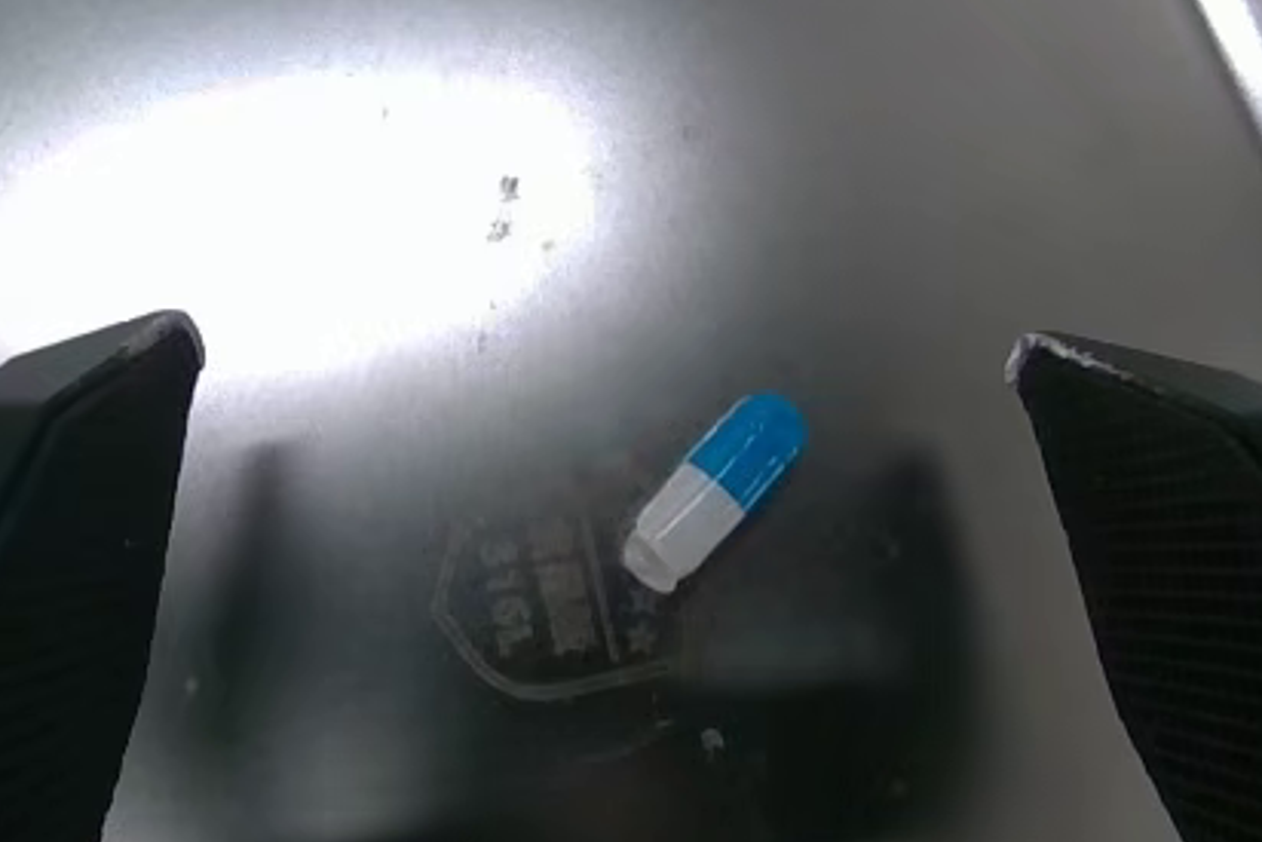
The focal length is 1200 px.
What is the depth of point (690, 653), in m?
0.110
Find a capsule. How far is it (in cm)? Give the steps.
Location: (742, 457)
Endpoints: (632, 574), (792, 405)
Size in pixels = √((792 − 632)² + (574 − 405)²) = 233 px
True size ≈ 2.2 cm
Distance from the camera = focal length × true size ÷ size in pixels = 1200 × 2.2 ÷ 233 = 11.3 cm
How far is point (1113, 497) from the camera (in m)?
0.088
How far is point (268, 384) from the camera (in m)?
0.117
